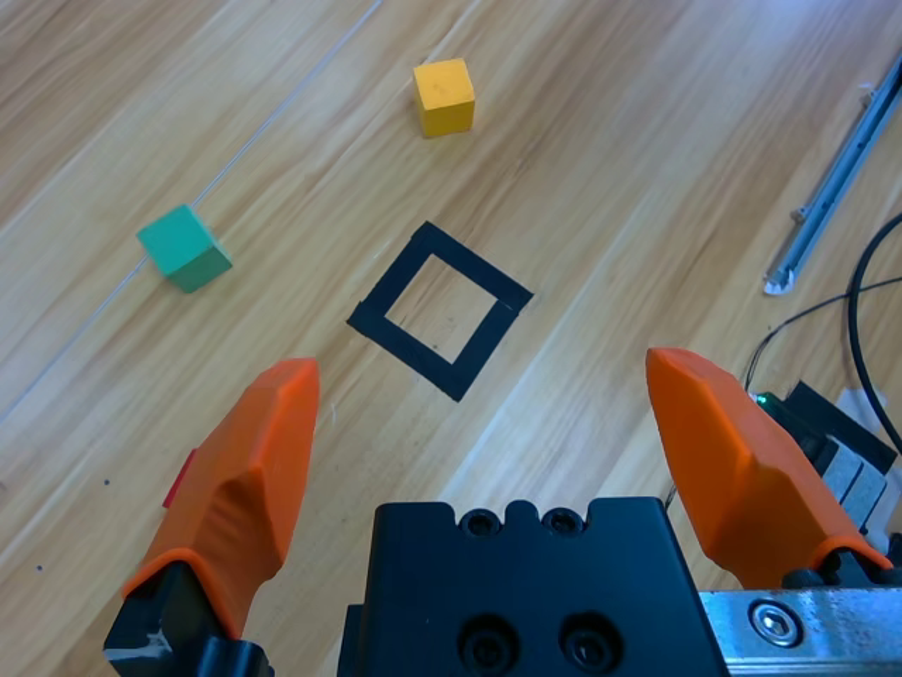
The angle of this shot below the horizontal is 77°.
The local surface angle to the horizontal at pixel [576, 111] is 0°.
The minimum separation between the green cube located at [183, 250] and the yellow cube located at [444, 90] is 6.9 inches.
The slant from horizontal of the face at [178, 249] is 1°.
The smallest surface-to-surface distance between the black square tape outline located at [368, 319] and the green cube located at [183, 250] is 3.7 inches.
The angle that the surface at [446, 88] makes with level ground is 1°.
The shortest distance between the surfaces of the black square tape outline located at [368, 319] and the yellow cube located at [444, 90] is 2.7 inches.
